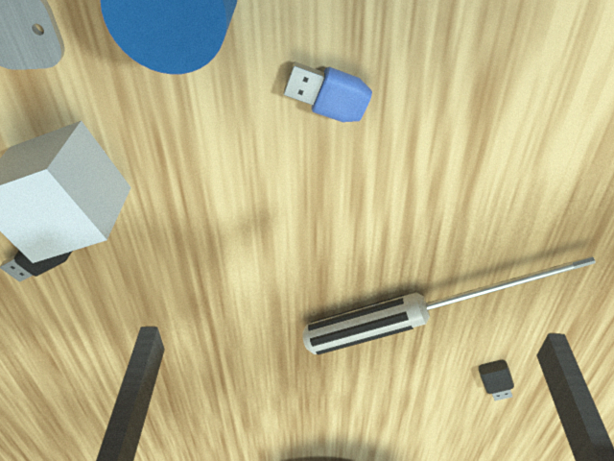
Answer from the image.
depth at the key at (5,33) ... 17.7 cm.
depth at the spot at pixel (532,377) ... 32.0 cm.
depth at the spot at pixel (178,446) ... 37.6 cm.
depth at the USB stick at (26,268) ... 24.2 cm.
